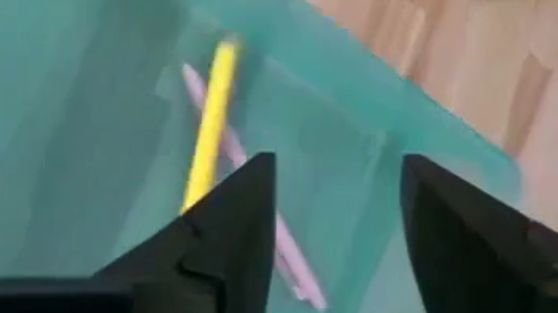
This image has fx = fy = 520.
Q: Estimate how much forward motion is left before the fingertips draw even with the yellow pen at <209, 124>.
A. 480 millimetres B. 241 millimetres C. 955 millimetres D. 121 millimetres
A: D
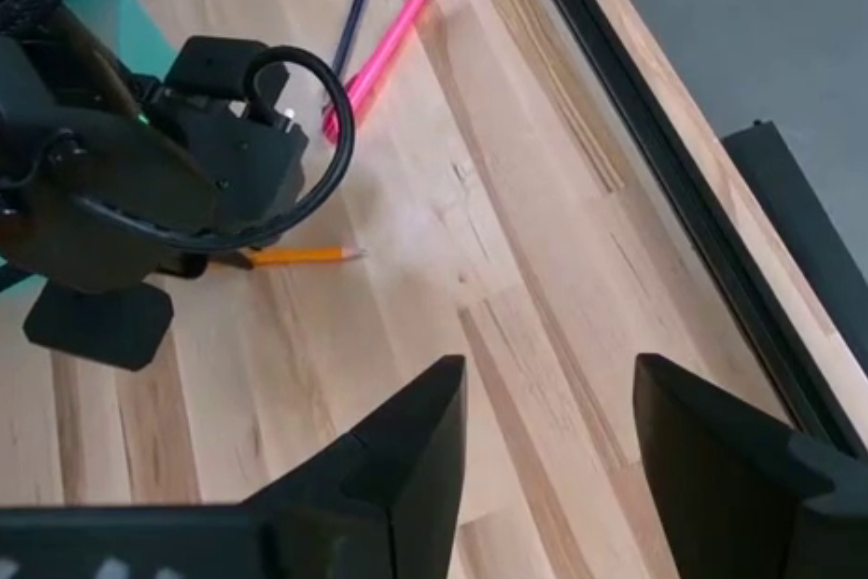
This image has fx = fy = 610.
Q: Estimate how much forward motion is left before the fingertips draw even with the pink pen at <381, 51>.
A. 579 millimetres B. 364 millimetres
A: B
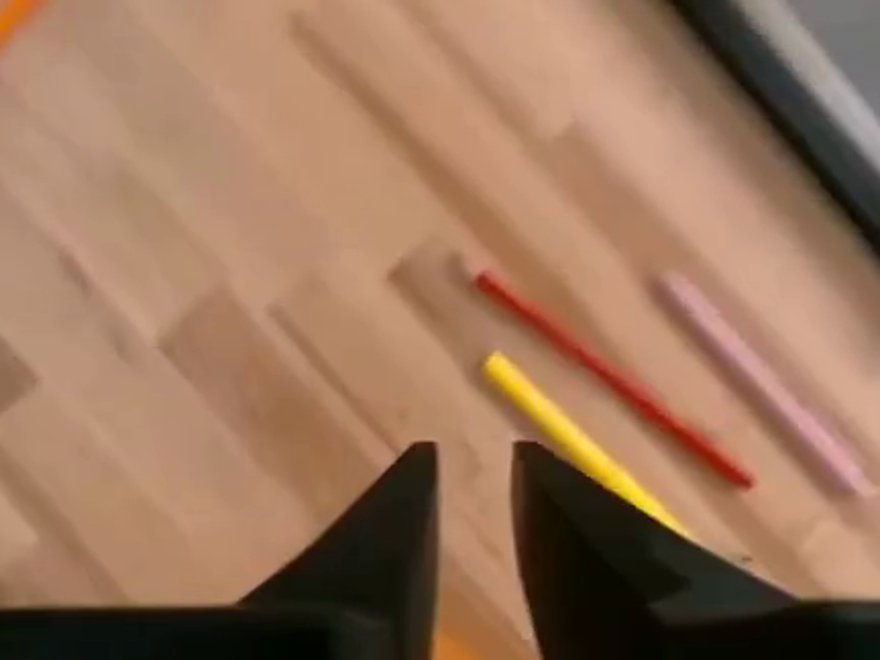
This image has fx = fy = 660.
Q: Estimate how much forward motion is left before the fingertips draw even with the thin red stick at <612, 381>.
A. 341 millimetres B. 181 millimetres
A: B
